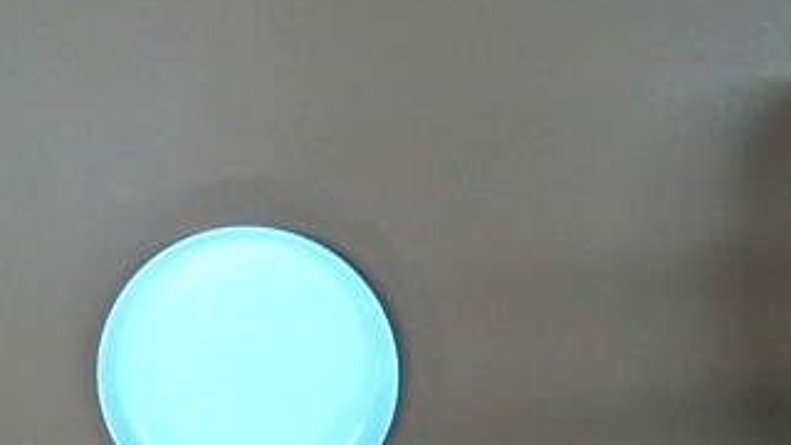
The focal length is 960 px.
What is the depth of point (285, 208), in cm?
59.2
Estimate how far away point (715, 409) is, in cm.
61.2
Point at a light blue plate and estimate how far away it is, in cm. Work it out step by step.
Location: (250, 377)
Edge pixels: (113, 307), (381, 441)
Apparent size = sqrt((381 - 113)^2 + (441 - 307)^2) = 300 px
Actual size: about 18.5 cm
Depth = focal length * actual size / apparent size = 960 * 18.5 / 300 = 59.2 cm
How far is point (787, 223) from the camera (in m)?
0.592
